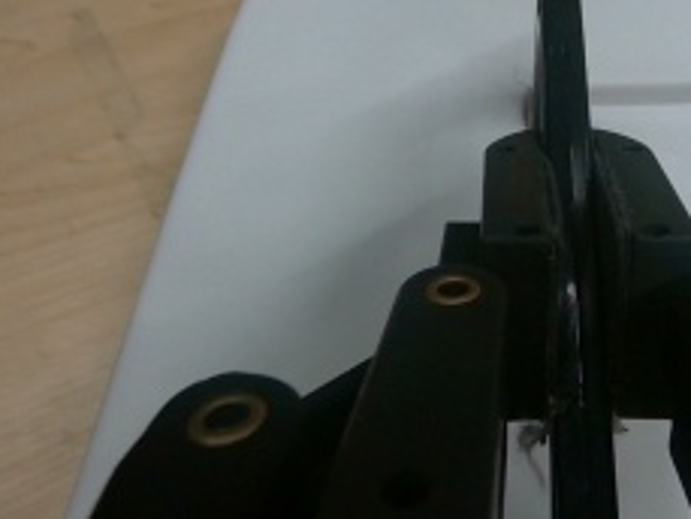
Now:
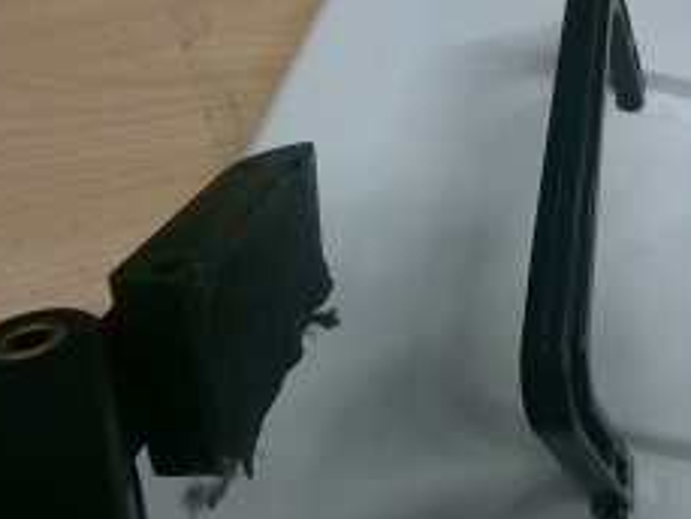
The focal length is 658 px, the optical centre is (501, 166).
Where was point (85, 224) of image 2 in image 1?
[51, 351]
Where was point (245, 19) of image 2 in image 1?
[177, 98]
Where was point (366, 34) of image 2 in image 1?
[298, 121]
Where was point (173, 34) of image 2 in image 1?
[106, 126]
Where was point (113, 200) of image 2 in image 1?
[74, 320]
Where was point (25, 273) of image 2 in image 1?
out of view
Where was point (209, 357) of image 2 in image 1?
on the gripper
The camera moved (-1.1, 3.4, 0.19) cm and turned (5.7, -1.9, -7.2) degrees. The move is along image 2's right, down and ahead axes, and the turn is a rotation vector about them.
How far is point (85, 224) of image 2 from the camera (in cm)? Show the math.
Same point in image 1: (51, 351)
Lens distortion: small
Without the rotation = (51, 351) rotated by (-5.7, 1.9, 7.2) degrees = (46, 361)
Parallax in y = 361 − 224 = 137 px
Pixels from centre = 361 − 166 = 195 px
Depth = (focal length × move down − pixels from centre × move ahead) / parallax = (658 × 3.4 − 195 × 0.19) / 137 = (2237.2 − 37.05) / 137 = 2200.15 / 137 = 16.1 cm
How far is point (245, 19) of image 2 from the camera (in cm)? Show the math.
Same point in image 1: (177, 98)
Lens distortion: small
Without the rotation = (177, 98) rotated by (-5.7, 1.9, 7.2) degrees = (213, 126)
Parallax in y = 126 − 19 = 107 px
Pixels from centre = 126 − 166 = -40 px
Depth = (focal length × move down − pixels from centre × move ahead) / parallax = (658 × 3.4 − (-40) × 0.19) / 107 = (2237.2 − (-7.6)) / 107 = 2244.8 / 107 = 21.0 cm
